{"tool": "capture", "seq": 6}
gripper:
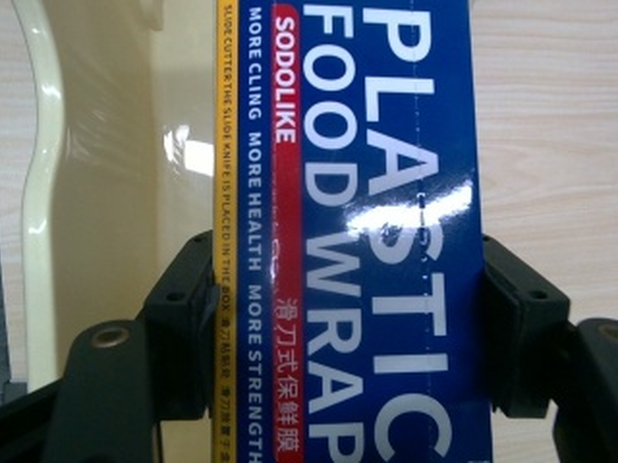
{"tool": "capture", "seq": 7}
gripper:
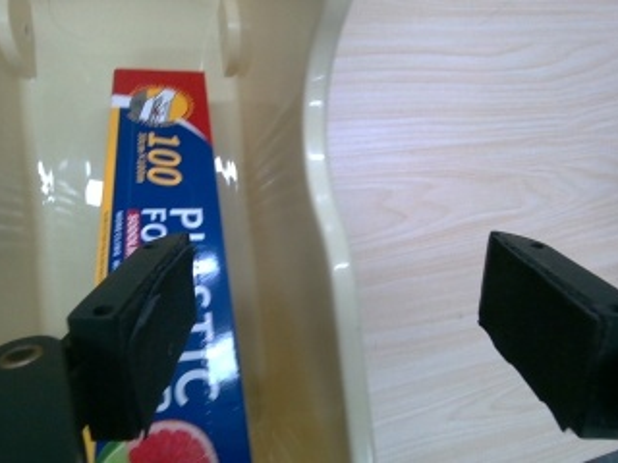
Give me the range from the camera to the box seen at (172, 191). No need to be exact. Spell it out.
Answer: one hundred eighty-nine millimetres
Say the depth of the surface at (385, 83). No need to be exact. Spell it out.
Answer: three hundred thirty millimetres
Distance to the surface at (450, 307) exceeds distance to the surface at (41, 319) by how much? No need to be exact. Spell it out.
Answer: eighty-six millimetres
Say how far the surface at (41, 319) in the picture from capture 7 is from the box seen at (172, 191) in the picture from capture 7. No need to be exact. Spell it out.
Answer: one hundred forty-three millimetres
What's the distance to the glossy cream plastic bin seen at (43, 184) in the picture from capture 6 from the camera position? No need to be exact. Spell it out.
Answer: one hundred fifty-three millimetres
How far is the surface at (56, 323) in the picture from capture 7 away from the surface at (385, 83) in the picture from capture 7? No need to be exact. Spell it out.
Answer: two hundred eighty-nine millimetres
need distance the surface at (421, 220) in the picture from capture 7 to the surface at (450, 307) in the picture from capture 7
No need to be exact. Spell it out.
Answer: seventy-four millimetres
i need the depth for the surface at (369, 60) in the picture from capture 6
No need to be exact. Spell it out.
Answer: eighty-six millimetres
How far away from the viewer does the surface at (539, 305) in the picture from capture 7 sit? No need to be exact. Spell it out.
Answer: eighty-two millimetres
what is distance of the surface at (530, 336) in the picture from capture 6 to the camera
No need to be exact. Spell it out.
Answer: seventy-three millimetres
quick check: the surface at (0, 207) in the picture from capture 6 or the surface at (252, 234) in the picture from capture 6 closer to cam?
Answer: the surface at (252, 234) in the picture from capture 6
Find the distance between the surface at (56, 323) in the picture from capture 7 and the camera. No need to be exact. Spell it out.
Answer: two hundred fifty-seven millimetres
